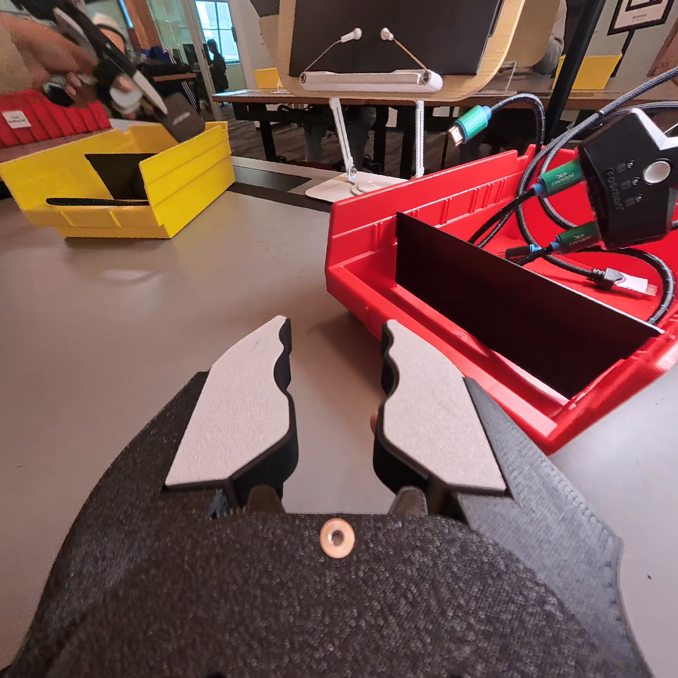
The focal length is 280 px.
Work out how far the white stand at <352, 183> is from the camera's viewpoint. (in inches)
21.9
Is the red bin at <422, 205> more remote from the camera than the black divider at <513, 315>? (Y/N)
Y.
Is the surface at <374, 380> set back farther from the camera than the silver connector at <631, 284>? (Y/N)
N.
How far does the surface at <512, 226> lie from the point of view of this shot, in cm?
37.1
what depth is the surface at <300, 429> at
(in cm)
20.4
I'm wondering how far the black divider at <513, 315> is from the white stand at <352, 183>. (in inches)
18.2
